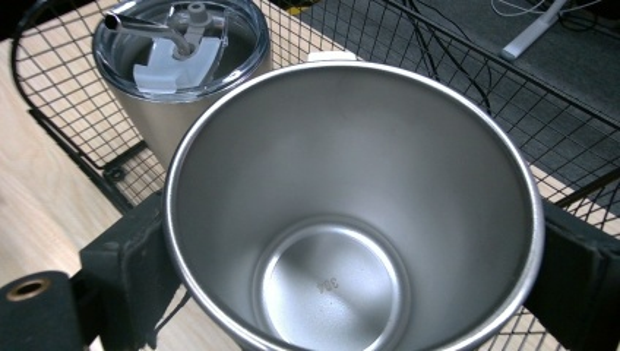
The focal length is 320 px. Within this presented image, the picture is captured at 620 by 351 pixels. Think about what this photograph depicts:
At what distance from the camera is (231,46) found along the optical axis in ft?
0.555

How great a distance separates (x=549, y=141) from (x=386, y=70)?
4.501 feet

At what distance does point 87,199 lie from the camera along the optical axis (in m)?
0.298

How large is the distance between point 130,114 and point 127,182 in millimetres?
169

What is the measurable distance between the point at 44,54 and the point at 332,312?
0.472 metres

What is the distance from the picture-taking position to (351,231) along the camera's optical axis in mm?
119

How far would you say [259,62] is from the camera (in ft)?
0.526

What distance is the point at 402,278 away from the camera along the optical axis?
103 millimetres

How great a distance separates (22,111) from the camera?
342 millimetres

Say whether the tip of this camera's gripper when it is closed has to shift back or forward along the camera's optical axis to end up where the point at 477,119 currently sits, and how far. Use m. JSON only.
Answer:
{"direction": "back", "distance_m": 0.033}

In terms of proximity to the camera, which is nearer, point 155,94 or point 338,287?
point 338,287

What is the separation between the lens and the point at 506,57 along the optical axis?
54.70 inches

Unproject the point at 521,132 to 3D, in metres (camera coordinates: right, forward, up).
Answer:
(0.804, 1.199, 0.163)

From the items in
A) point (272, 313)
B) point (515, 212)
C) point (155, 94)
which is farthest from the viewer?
point (155, 94)

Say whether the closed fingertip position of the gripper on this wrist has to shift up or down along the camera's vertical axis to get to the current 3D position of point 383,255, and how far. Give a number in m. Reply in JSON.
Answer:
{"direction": "down", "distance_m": 0.022}

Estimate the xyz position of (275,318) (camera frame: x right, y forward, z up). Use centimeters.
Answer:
(-1.1, 9.9, -4.5)

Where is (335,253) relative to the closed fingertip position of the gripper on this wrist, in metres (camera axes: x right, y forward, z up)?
(0.000, 0.001, -0.021)

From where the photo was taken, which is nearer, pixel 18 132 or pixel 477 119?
pixel 477 119

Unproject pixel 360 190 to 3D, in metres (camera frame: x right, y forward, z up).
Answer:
(0.018, 0.112, -0.006)

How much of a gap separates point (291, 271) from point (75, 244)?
0.860 ft

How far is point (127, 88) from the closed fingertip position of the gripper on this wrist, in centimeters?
10.8

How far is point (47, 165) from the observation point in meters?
0.313

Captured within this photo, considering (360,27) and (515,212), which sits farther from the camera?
(360,27)

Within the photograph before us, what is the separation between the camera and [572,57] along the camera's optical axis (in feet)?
4.690

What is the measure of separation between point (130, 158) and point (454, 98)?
0.322 meters

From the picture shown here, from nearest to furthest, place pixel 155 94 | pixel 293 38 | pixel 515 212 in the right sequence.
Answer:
pixel 515 212
pixel 155 94
pixel 293 38

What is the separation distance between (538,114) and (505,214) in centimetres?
146.7
